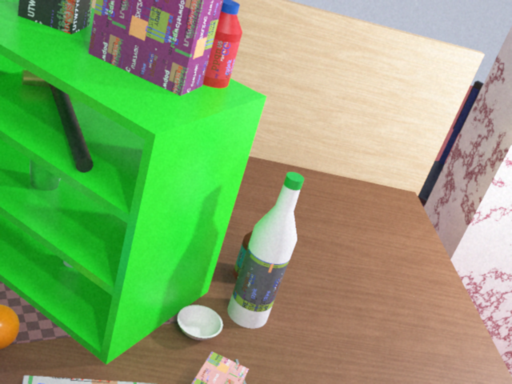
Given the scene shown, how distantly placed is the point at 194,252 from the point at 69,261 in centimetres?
20.5

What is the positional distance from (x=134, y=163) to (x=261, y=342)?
39.5cm

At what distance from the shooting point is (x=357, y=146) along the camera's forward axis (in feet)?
5.690

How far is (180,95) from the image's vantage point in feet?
2.992

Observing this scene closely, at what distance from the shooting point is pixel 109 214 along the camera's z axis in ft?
3.535

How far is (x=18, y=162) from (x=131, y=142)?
245mm

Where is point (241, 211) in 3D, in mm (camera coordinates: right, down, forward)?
(-34, 46, 1478)

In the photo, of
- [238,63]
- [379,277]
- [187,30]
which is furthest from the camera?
[238,63]

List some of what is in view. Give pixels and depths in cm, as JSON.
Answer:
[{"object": "hammer", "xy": [66, 122], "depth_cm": 98.7}]

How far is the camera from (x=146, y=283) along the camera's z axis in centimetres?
97.1

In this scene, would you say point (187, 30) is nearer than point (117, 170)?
Yes

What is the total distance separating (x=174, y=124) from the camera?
0.830 metres

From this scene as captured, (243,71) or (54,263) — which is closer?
(54,263)

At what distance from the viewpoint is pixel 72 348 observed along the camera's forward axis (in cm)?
99.9

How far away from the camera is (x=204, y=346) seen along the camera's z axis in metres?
1.081

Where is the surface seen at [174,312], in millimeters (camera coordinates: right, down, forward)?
(-143, 211, 1118)

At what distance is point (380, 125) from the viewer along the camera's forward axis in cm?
170.5

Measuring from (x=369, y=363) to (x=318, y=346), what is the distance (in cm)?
9.6
